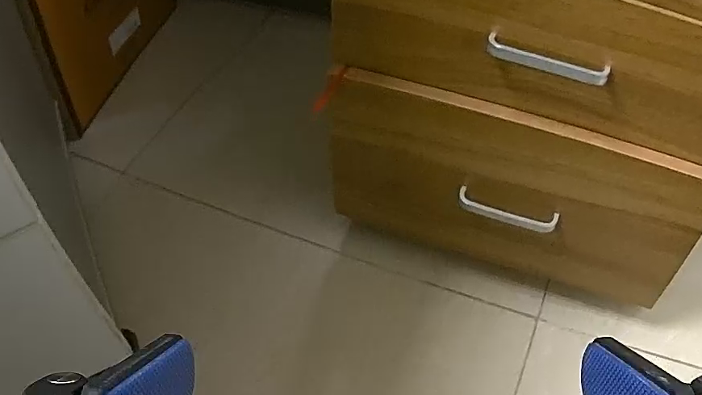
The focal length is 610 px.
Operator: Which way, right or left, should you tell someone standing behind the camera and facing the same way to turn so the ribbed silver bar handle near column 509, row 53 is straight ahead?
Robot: right
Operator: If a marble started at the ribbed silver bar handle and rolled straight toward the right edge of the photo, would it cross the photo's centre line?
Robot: no
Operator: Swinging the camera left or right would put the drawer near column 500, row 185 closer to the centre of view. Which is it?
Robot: right
